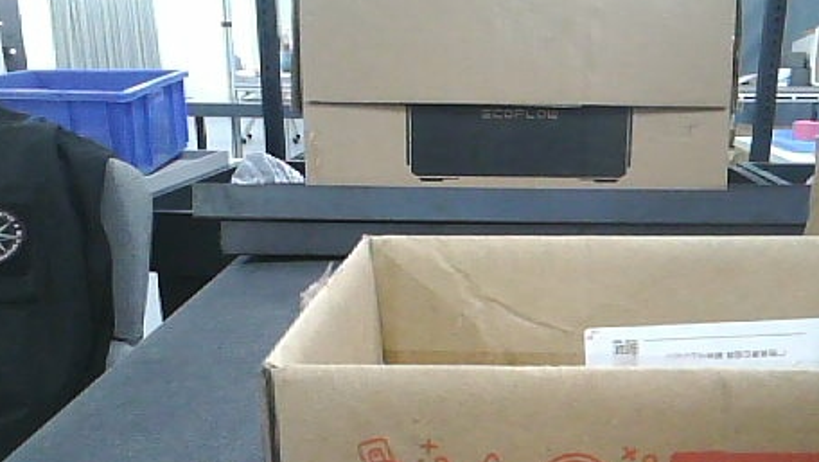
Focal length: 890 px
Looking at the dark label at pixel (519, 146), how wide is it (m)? 0.077 metres.
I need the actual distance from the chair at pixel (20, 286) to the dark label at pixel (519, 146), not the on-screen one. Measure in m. 0.576 metres.
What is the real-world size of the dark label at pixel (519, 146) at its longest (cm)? 26.0 centimetres.
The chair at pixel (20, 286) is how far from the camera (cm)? 98.4 centimetres.
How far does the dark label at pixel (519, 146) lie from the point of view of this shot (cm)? 102.7 centimetres.
